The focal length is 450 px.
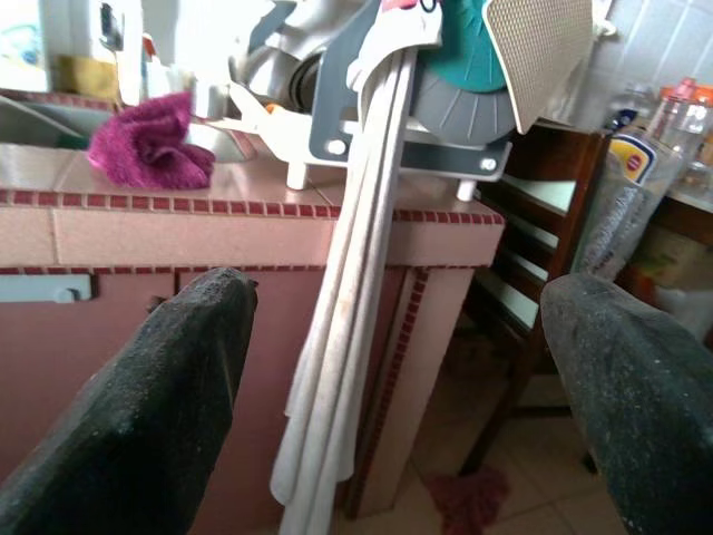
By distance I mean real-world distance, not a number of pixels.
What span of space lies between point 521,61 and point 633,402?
1.711 feet

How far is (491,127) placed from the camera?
21.64 inches

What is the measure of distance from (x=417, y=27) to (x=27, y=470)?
46.8cm

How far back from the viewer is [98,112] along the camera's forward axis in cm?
82.8

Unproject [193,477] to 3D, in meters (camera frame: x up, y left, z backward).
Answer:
(-0.034, 0.026, -0.069)

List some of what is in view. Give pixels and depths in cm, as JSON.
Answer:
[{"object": "yellow-and-blue label", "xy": [630, 149], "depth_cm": 88.4}]

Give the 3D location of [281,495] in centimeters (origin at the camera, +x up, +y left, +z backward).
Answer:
(-37.4, 12.2, -70.5)

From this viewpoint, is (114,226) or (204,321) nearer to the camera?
(204,321)

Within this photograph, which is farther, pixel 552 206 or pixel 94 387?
pixel 552 206

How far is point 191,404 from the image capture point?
0.218 feet

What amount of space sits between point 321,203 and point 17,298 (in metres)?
0.361

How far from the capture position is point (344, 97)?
0.506 meters

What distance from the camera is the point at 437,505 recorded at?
101.3 centimetres

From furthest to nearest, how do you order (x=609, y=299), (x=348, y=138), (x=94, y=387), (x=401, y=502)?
1. (x=401, y=502)
2. (x=348, y=138)
3. (x=609, y=299)
4. (x=94, y=387)

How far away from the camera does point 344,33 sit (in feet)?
1.551

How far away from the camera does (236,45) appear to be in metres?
0.874

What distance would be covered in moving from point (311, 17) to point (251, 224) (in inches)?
25.04

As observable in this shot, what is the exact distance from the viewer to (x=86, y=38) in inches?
33.19
